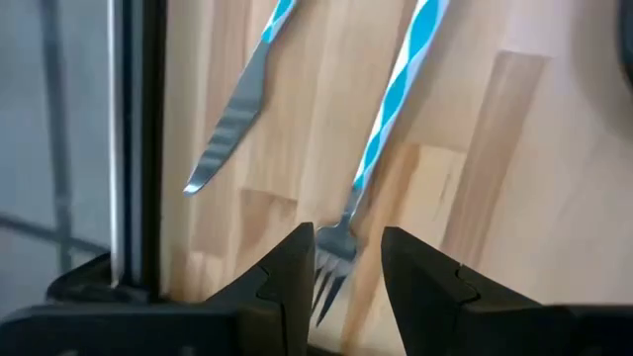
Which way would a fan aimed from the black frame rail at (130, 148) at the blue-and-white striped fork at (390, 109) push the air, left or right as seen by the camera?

Right.

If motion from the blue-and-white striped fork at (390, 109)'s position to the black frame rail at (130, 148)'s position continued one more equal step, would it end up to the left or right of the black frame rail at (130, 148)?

Left.

